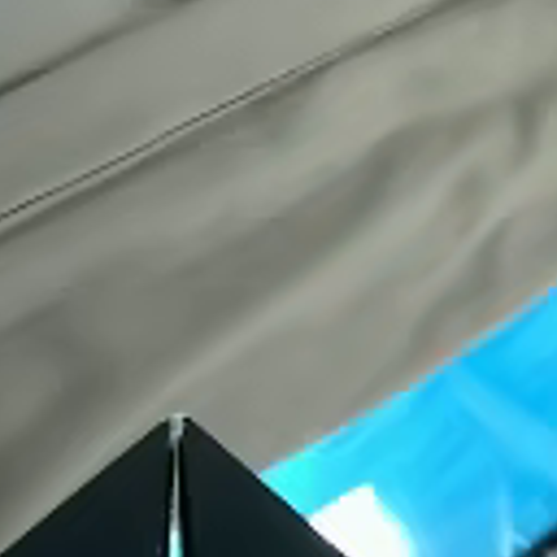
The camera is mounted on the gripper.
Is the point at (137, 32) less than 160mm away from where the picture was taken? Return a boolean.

False

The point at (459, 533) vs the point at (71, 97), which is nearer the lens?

The point at (71, 97).

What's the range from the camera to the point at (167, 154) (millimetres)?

278mm.

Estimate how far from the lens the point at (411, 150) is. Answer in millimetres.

321mm.

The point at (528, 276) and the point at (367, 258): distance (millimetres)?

70mm.

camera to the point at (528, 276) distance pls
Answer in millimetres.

360mm.

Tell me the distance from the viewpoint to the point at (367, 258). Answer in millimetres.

319mm.

